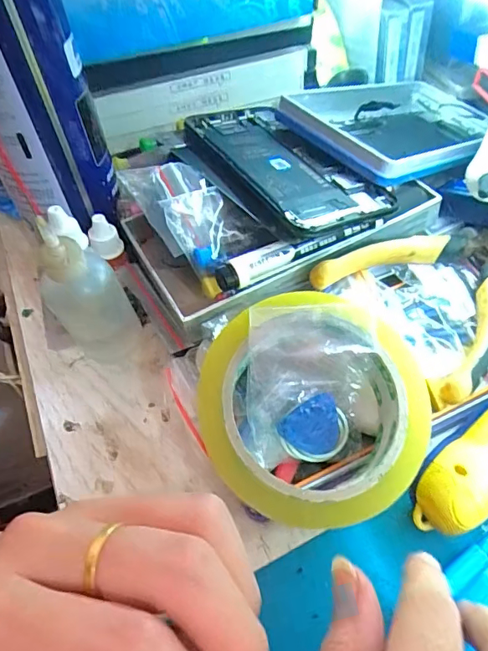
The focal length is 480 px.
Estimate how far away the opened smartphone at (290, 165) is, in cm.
29.2
